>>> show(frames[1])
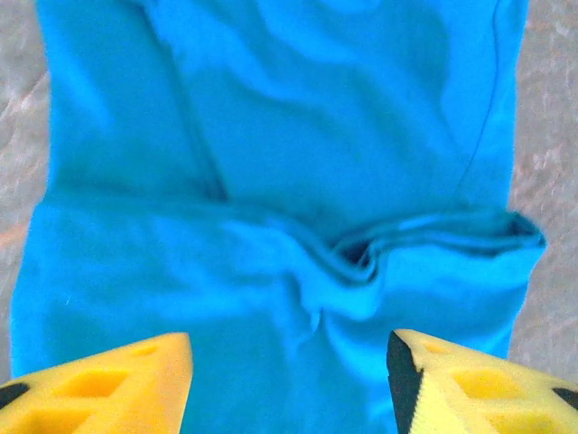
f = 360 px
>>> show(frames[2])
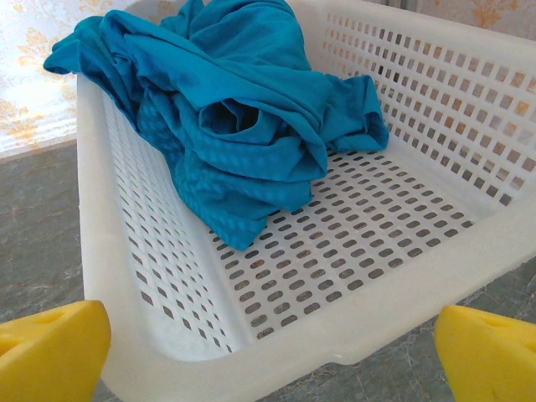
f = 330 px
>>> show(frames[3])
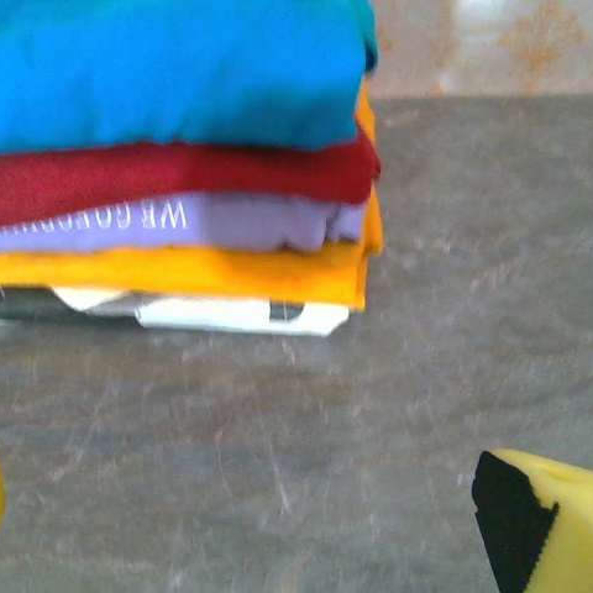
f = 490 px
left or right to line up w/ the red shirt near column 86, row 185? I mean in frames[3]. Left, that's it.
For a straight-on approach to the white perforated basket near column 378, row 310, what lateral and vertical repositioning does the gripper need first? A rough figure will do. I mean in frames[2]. Needs 30 millimeters right and 3 millimeters up to point at the white perforated basket near column 378, row 310.
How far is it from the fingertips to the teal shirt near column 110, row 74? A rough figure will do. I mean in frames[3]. Estimated at 126 millimeters.
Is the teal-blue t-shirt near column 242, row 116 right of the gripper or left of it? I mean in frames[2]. Left.
